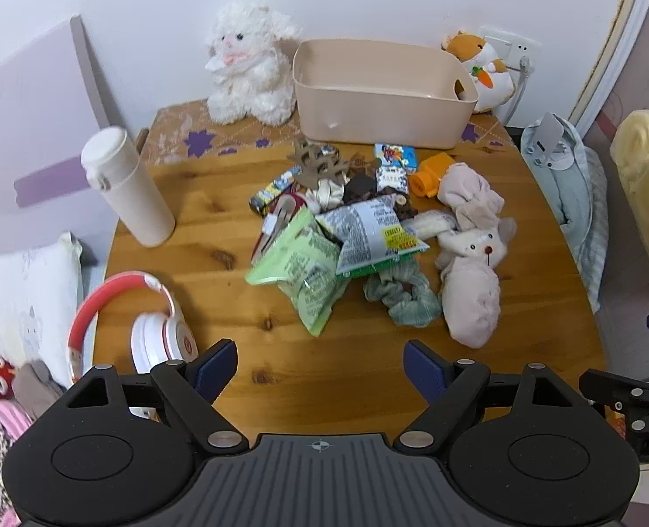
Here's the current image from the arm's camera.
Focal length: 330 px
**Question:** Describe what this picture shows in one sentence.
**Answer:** A black robot gripper faces a wooden table holding headphones, a white bottle, snack bags, soft toys, hair accessories and an empty beige bin.

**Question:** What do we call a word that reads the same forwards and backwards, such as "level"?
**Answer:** A palindrome

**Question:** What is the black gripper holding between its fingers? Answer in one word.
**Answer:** Nothing

**Question:** In this picture, how far from the camera is the wooden table at pixel column 200, row 243?
**Answer:** 438 mm

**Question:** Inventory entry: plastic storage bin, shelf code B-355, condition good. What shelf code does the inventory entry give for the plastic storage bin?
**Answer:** The shelf code is B-355.

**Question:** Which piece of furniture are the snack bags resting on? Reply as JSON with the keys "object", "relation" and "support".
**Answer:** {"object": "snack bags", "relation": "on", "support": "wooden table"}

**Question:** Which is nearer to us in this shot, the white bottle at pixel column 126, row 187 or the surface at column 270, row 26?
**Answer:** The white bottle at pixel column 126, row 187

